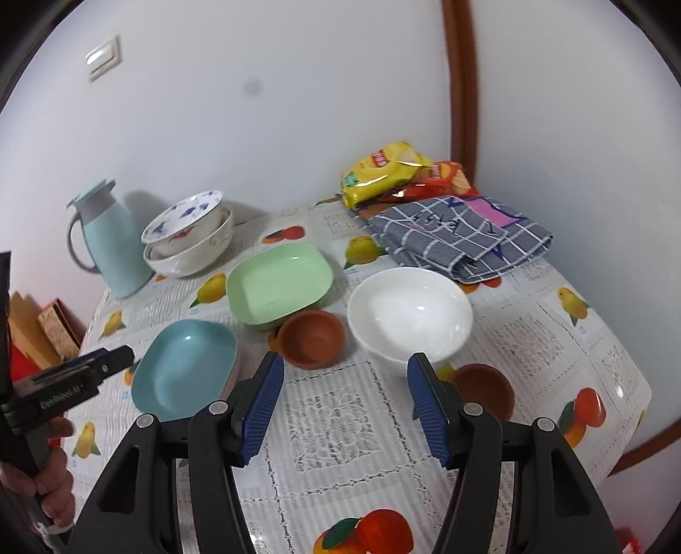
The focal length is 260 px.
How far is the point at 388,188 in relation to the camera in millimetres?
467

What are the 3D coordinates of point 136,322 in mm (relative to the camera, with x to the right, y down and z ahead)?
(-365, 56, 349)

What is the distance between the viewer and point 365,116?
1.639ft

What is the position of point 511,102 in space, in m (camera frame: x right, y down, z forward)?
(0.366, -0.414, 0.378)

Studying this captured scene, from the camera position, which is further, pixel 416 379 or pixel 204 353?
pixel 204 353

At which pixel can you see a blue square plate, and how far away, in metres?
(187, 366), 0.273 metres

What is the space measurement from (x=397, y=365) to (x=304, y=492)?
0.465 ft

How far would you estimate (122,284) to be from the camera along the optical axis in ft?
1.292

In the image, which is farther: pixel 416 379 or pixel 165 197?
pixel 165 197

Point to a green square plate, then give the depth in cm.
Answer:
(279, 283), 38.0 cm

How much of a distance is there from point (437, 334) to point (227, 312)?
277 millimetres

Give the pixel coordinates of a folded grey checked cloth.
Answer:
[460, 235]

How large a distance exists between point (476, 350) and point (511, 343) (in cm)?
4.8

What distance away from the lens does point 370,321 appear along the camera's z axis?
0.907 feet

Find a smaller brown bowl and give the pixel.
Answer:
(485, 390)

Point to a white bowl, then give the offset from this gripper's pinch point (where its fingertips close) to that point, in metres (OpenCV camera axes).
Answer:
[410, 313], offset (0.072, -0.011, 0.161)

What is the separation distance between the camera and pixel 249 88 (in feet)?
1.270

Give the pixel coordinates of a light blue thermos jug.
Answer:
(108, 243)

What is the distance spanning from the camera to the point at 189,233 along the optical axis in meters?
0.366

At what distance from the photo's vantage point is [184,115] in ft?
1.215

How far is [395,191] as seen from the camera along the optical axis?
49.0 cm

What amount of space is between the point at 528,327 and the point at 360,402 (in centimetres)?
22.4

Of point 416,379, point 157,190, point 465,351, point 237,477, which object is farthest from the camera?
point 157,190
